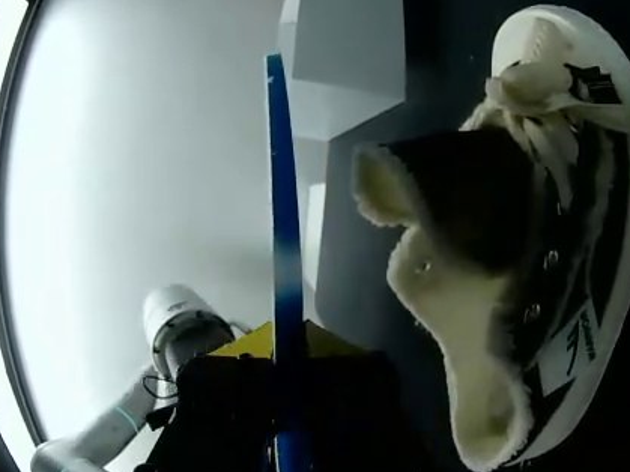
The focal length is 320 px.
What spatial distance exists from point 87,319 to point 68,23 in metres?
1.744

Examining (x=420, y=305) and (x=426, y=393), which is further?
(x=426, y=393)

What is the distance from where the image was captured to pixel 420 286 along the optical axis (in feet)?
0.486

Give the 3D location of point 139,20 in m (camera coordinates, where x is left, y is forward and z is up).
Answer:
(0.936, 1.224, 1.154)

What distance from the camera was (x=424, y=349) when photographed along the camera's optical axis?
0.945 feet

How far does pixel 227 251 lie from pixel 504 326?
1506 mm

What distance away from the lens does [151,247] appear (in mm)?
1419

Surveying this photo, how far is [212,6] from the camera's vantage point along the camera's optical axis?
50.98 inches

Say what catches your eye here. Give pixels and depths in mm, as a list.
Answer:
- insole [278, 184]: 102 mm

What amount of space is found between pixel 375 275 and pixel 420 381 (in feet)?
0.560

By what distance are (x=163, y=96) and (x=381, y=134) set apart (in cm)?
135.2

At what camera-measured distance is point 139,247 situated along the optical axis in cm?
140.4

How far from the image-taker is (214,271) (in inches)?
59.31

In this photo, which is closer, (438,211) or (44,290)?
(438,211)

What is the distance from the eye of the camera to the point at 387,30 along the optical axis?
331mm

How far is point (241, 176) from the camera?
4.885 feet

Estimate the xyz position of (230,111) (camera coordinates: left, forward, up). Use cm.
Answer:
(40.7, 142.7, 60.2)

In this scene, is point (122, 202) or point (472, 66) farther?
point (122, 202)
